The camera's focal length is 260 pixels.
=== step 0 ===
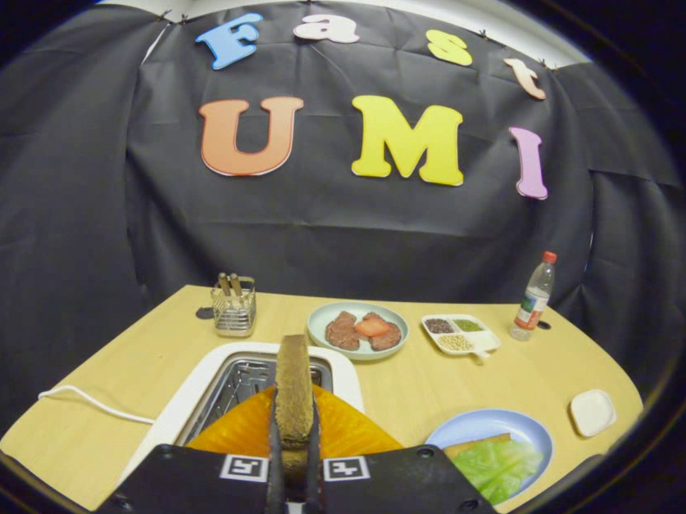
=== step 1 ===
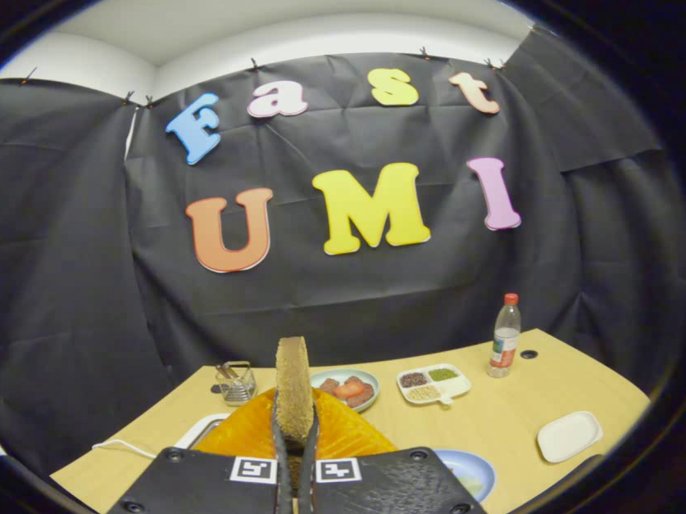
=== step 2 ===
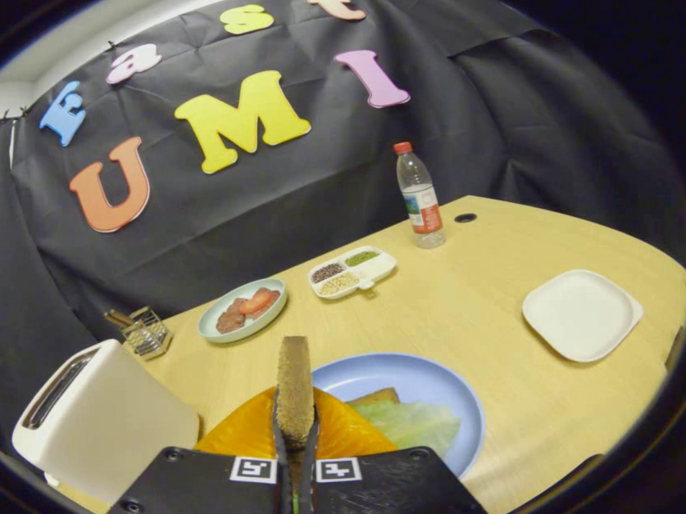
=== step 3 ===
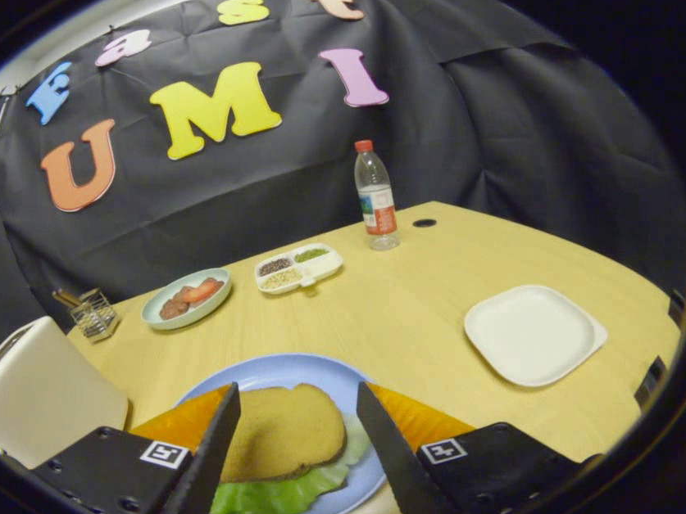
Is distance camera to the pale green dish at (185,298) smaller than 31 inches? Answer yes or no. yes
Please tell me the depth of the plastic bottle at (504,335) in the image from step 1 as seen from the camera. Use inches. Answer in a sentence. The depth of the plastic bottle at (504,335) in the image from step 1 is 19.6 inches.
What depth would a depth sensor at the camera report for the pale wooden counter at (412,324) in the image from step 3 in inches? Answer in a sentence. The estimated depth of the pale wooden counter at (412,324) in the image from step 3 from the camera is 11.5 inches.
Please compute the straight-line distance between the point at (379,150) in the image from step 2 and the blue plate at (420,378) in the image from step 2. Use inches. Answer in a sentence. Measured in 3D, the distance from the point at (379,150) in the image from step 2 to the blue plate at (420,378) in the image from step 2 is 30.0 inches.
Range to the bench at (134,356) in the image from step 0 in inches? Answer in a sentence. The distance between the camera and the bench at (134,356) in the image from step 0 comes out to 12.4 inches.
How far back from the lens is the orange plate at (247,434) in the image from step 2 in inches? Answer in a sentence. The estimated depth of the orange plate at (247,434) in the image from step 2 from the camera is 2.9 inches.
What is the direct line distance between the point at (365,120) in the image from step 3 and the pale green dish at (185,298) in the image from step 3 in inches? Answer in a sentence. A straight line from the point at (365,120) in the image from step 3 to the pale green dish at (185,298) in the image from step 3 would be 30.9 inches long.
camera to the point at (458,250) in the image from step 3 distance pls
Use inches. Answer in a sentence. Relative to the camera, the point at (458,250) in the image from step 3 sits at a depth of 17.8 inches.
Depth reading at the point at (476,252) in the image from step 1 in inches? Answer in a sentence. The image puts the point at (476,252) in the image from step 1 at a depth of 33.2 inches.
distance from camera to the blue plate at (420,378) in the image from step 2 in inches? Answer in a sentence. The distance from the camera to the blue plate at (420,378) in the image from step 2 is 8.3 inches.
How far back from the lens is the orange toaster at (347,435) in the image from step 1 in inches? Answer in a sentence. The orange toaster at (347,435) in the image from step 1 appears at a camera distance of 3.2 inches.
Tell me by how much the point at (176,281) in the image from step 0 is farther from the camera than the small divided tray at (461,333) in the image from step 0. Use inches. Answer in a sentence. The point at (176,281) in the image from step 0 sits deeper in the scene than the small divided tray at (461,333) in the image from step 0, by 8.6 inches.
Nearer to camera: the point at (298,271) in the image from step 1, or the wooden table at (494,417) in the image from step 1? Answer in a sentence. Of the point at (298,271) in the image from step 1 and the wooden table at (494,417) in the image from step 1, the shallower in depth is the wooden table at (494,417) in the image from step 1.
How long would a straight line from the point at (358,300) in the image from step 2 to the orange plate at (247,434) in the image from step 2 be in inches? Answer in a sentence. In the real scene, the point at (358,300) in the image from step 2 and the orange plate at (247,434) in the image from step 2 are separated by 14.1 inches, point to point.
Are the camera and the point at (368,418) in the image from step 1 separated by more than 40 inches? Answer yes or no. no
